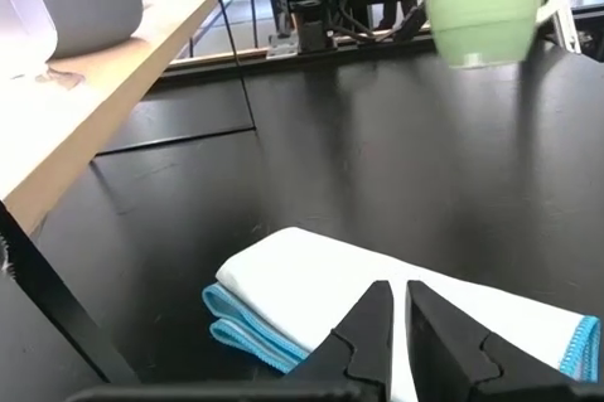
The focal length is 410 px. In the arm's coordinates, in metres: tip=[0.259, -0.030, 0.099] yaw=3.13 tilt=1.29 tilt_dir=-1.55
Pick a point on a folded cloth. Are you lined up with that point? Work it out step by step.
Folded cloth: pixel (333, 296)
Spot straight below the gripper: below the picture
Error right in the picture ≈ -0.037 m
Error up in the picture ≈ 0.097 m
Picture right, in the arm's axes = (cos(yaw), sin(yaw)) = (cos(3.13), sin(3.13)) = (-1.000, 0.012)
Picture up, in the arm's axes = (-sin(yaw), cos(yaw)) = (-0.012, -1.000)
Move = error right * picture right + error up * picture up = -0.037 * (-1.000, 0.012) + 0.097 * (-0.012, -1.000) = (0.036, -0.097) m
New position = tip + move = (0.259, -0.030) + (0.036, -0.097) = (0.295, -0.127) m
Length of the move = sqrt(0.036^2 + (-0.097)^2) = 0.103 m
Lined up (within 0.02 m)? 0.103 >= 0.02, so no
